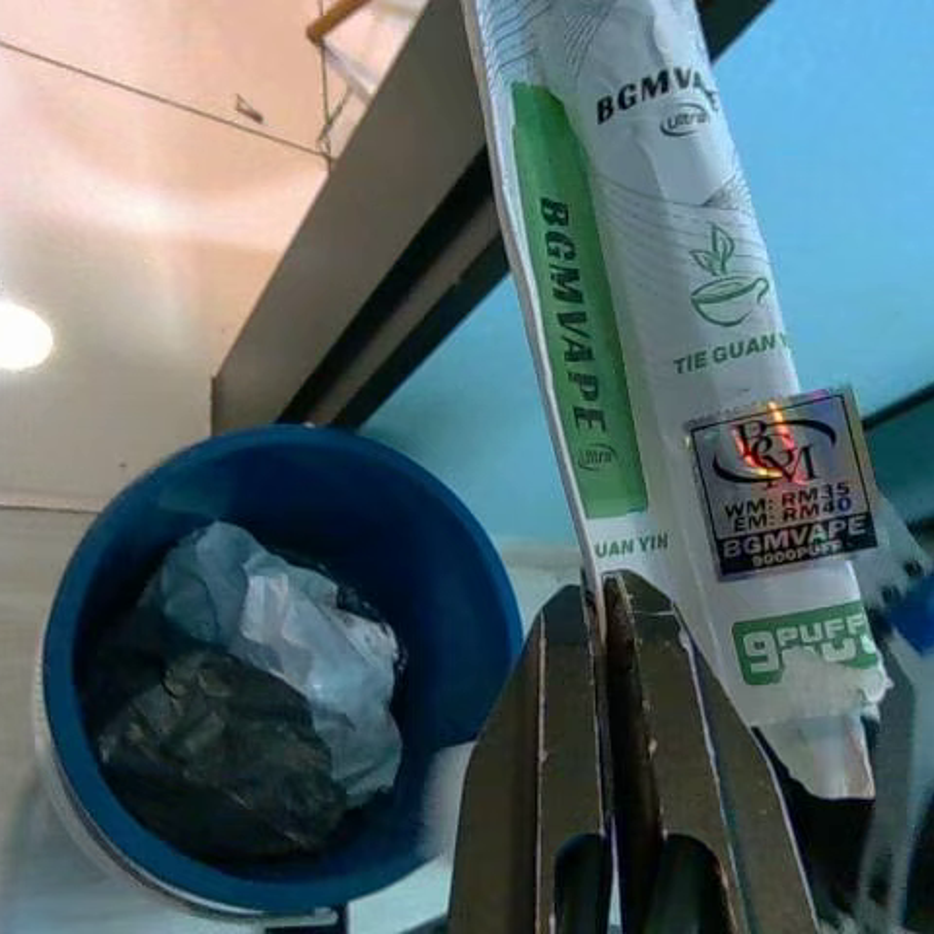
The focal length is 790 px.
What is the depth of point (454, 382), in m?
0.56
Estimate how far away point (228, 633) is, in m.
0.58
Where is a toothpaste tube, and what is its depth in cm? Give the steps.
Position in the image: (717, 481)
Edges: (550, 427), (792, 367)
Size in pixels = sqrt((792 - 550)^2 + (427 - 367)^2) = 249 px
Actual size ≈ 3.9 cm
Distance from the camera = focal length * actual size / size in pixels = 790 * 3.9 / 249 = 12.4 cm
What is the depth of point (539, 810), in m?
0.07
